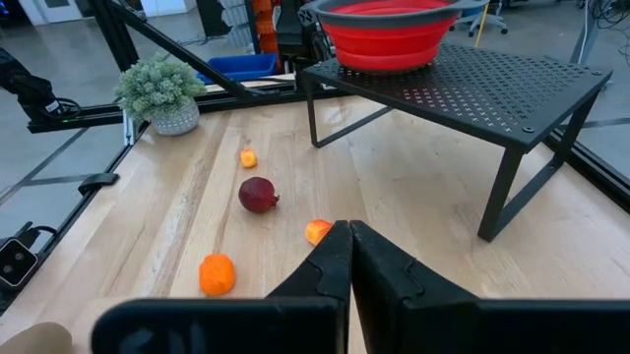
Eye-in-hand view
To pick up the fruit at (x=257, y=191), how wide is it across?

4.8 centimeters

Tell me how far into the scene the fruit at (x=257, y=191) sits, measured from the camera.

41.9 centimeters

